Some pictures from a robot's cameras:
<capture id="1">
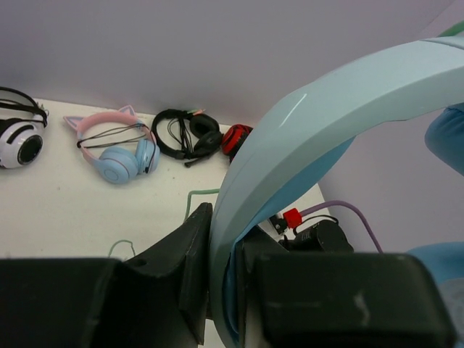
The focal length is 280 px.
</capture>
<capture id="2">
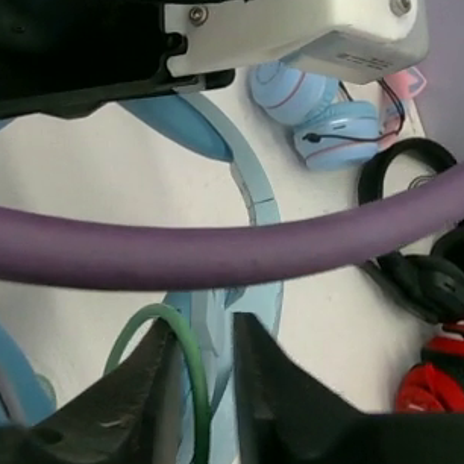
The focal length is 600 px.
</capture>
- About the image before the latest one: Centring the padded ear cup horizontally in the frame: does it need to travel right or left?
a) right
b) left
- a) right
